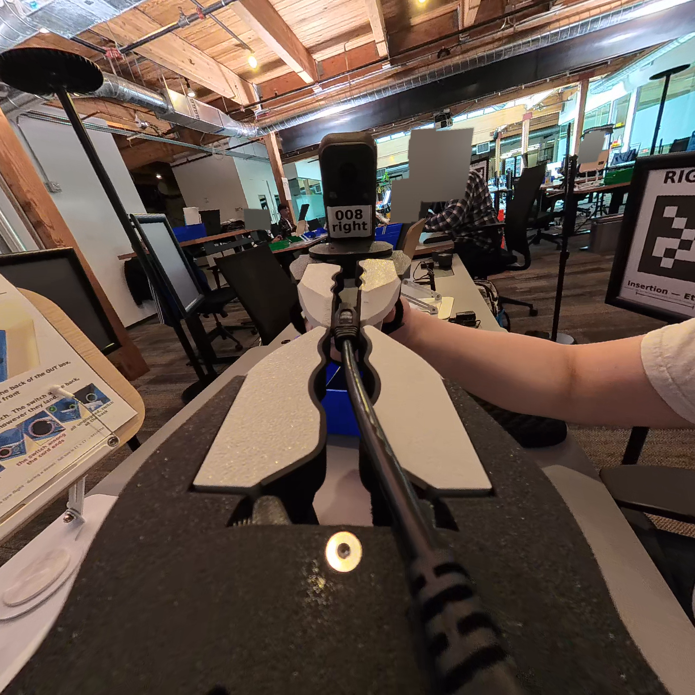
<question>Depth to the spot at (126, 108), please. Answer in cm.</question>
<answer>465.4 cm from the camera.</answer>
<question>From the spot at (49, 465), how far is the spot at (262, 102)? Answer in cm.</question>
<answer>That's roughly 641.2 cm.</answer>
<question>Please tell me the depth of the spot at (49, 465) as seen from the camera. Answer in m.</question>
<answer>Roughly 0.316 m from the viewpoint.</answer>
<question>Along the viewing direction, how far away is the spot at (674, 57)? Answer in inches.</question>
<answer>The depth is 173.5 in.</answer>
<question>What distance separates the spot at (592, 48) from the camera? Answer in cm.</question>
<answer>That's 427.7 cm.</answer>
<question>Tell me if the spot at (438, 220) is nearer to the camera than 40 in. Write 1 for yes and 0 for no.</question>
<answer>0</answer>
